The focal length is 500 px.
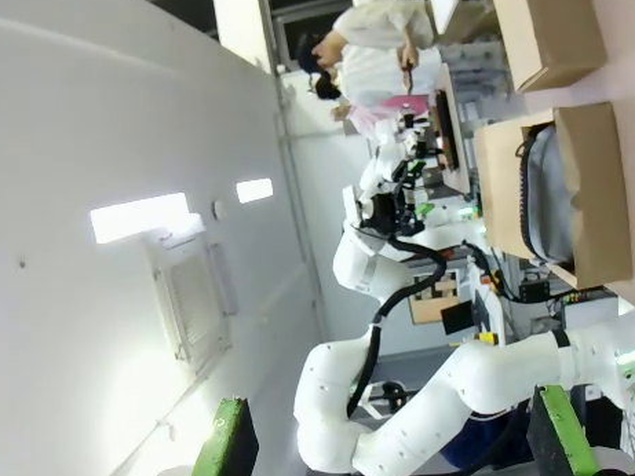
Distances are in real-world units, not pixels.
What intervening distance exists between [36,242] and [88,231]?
0.379 m

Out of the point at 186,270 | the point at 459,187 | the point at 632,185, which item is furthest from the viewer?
the point at 186,270

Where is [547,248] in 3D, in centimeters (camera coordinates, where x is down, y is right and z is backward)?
(1.1, 33.5, -68.3)

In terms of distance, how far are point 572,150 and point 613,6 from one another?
7.61 inches

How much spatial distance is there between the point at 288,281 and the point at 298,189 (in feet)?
4.577

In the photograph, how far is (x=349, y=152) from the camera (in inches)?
240.53

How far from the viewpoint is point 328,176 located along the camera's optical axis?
6127 mm

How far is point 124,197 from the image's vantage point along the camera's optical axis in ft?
8.357

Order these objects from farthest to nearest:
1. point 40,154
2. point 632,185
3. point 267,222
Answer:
1. point 267,222
2. point 40,154
3. point 632,185

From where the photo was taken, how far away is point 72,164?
2130 mm

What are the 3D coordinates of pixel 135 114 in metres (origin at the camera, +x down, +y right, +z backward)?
(-0.727, -1.065, -2.766)

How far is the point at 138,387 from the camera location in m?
2.337

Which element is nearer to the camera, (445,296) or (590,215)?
(590,215)

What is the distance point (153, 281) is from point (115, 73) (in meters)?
1.187

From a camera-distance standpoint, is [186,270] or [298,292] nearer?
[186,270]

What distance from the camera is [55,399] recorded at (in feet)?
5.758

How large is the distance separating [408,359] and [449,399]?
4.515 m

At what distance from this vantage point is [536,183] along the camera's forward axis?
26.75 inches

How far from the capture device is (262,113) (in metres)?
5.370

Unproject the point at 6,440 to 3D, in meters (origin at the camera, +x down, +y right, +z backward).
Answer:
(0.686, -1.122, -1.443)

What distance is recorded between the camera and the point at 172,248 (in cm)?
296.2

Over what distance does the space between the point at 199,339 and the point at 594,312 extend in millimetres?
2288
